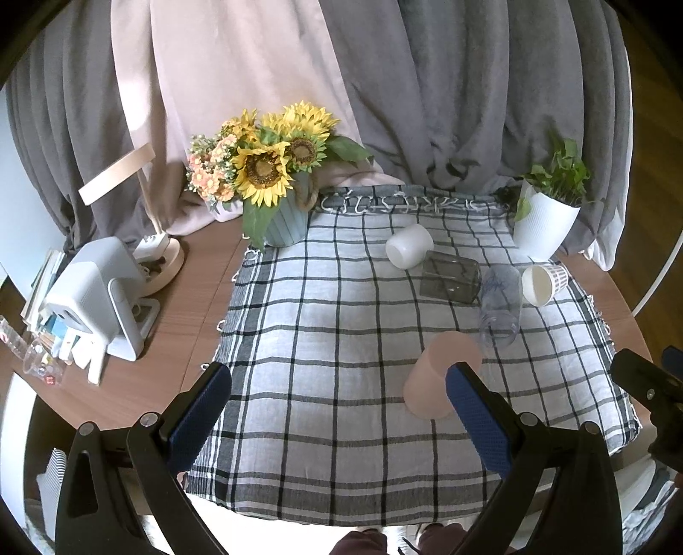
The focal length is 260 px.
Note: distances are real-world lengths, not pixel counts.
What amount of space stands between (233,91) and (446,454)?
2.293 ft

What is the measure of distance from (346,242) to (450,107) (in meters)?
0.370

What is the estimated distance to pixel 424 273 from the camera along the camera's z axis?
39.7cm

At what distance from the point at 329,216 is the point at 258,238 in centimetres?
23.6

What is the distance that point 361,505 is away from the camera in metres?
0.218

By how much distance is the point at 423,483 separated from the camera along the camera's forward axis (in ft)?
0.747

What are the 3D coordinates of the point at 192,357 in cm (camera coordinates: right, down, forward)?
(-23.4, 10.9, 36.6)

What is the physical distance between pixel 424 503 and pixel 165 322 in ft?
1.657

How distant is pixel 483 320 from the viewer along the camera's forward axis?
0.327 m

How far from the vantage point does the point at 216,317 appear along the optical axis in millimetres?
419

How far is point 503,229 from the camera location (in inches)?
20.72

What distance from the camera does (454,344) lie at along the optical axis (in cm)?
23.6

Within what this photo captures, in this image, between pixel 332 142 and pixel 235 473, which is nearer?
pixel 235 473

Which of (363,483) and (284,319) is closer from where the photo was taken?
(363,483)

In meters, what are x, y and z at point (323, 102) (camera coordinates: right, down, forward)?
(-0.030, -0.371, 0.422)

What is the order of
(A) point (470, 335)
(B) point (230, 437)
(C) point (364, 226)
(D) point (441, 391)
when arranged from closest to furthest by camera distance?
1. (D) point (441, 391)
2. (B) point (230, 437)
3. (A) point (470, 335)
4. (C) point (364, 226)

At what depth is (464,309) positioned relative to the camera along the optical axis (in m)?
0.388

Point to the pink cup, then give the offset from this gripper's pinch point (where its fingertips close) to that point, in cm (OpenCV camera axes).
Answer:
(431, 384), offset (9.1, 5.7, 10.1)
